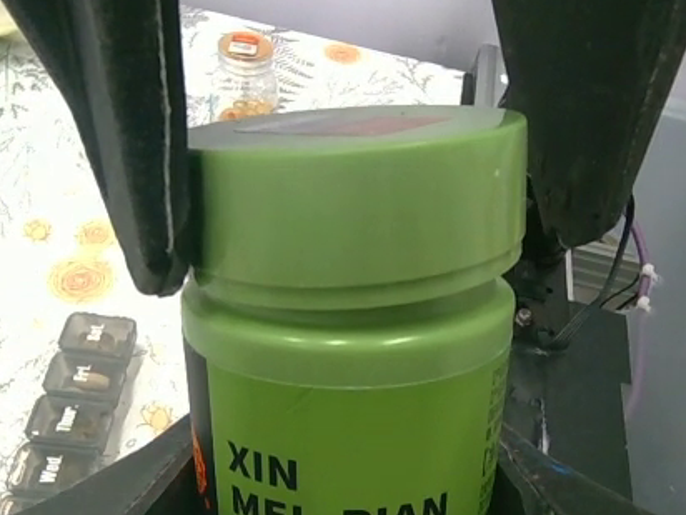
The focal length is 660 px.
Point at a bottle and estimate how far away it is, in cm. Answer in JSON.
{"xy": [350, 299], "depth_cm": 7.5}
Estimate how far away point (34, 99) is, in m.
0.530
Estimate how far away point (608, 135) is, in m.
0.105
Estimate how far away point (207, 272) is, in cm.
8.1
